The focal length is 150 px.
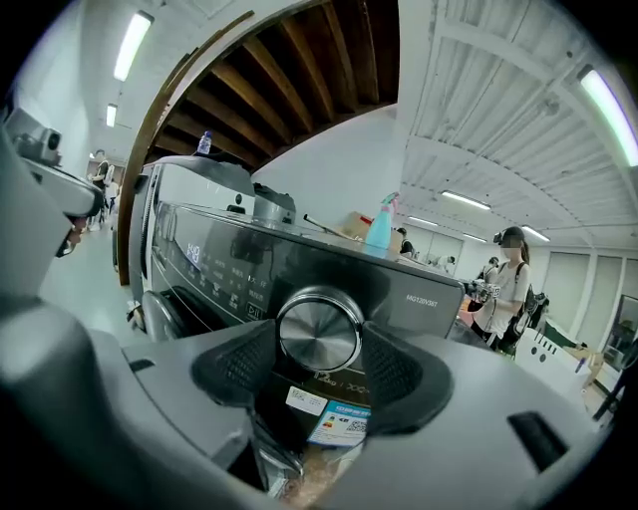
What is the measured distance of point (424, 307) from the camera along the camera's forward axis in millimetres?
94

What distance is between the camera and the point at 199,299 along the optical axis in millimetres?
149

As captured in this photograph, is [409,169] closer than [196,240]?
No

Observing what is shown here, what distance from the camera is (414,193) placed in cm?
369.7

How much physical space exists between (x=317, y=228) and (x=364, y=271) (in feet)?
5.280

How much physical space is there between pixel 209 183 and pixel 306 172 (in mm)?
1303

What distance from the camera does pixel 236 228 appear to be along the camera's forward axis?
13.1 centimetres

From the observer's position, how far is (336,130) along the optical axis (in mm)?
1444

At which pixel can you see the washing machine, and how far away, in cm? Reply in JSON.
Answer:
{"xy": [228, 264], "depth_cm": 13.3}

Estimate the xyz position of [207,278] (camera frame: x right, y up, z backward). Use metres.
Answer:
(-0.123, -0.030, -0.143)

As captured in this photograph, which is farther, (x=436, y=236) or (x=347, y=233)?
(x=436, y=236)

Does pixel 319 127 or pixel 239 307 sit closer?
pixel 239 307

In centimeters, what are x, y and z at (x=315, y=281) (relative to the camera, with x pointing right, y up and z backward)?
(-0.3, -2.3, -11.2)

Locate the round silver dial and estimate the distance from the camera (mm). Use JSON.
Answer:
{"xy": [319, 333], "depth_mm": 96}

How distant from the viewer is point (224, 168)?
58.3cm

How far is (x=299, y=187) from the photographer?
5.467ft

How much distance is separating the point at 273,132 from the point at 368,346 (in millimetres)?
1942

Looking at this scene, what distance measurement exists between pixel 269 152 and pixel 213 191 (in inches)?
56.29

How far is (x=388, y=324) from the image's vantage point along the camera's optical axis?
0.327 ft
